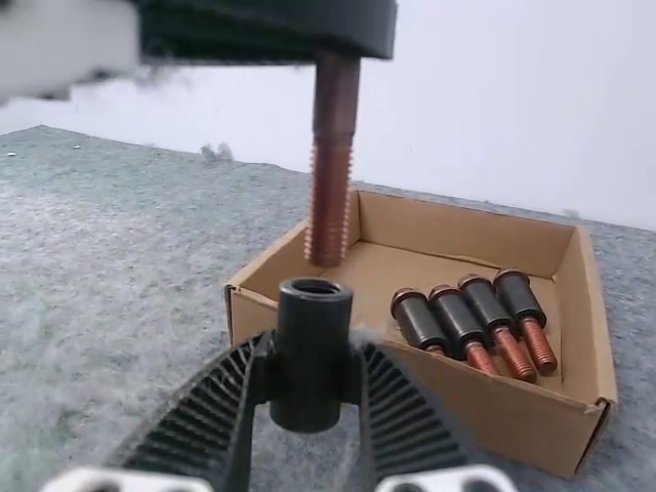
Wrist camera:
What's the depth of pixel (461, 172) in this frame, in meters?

about 0.550 meters

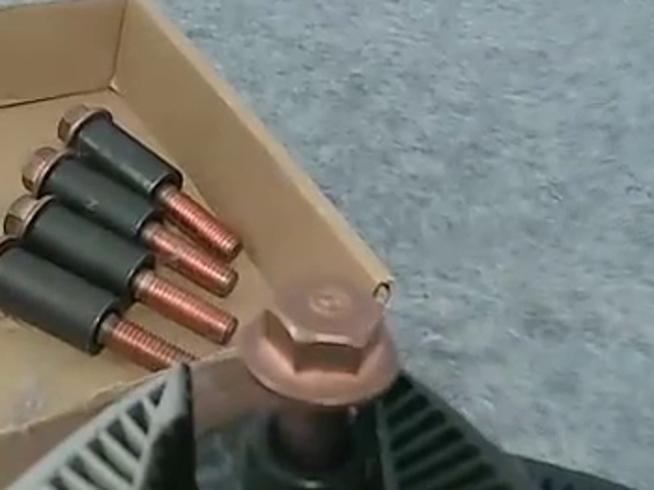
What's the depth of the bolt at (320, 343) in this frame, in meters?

about 0.112 meters

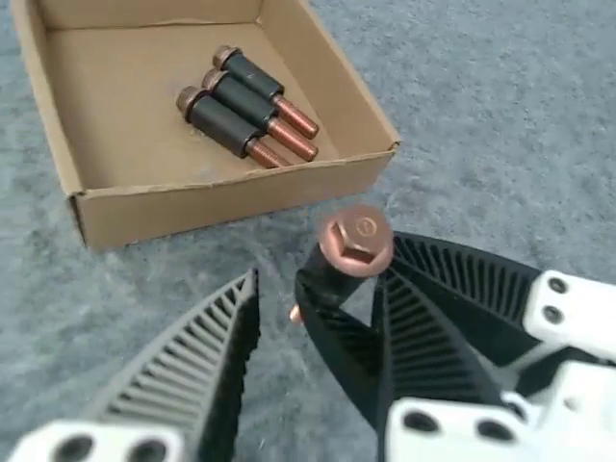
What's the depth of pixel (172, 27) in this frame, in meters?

about 0.307 meters

